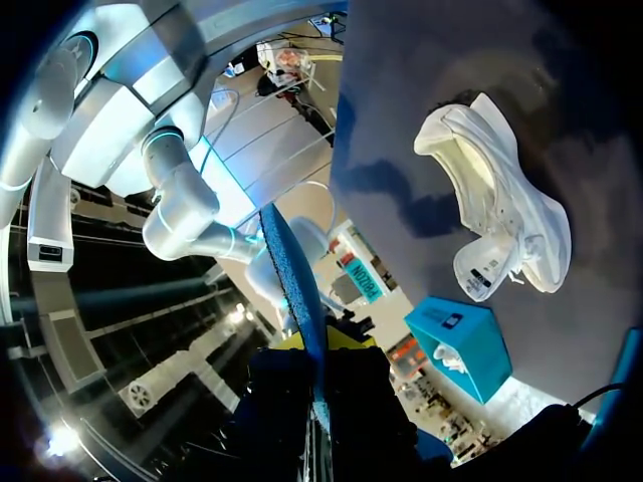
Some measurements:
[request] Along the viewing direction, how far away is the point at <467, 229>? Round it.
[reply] 1 ft.
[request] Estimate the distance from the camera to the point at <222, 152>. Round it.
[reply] 7 ft.
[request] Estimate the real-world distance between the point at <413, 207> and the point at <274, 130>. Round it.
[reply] 8 ft.
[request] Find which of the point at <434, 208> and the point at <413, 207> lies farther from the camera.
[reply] The point at <413, 207>.
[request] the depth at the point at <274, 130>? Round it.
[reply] 7 ft.
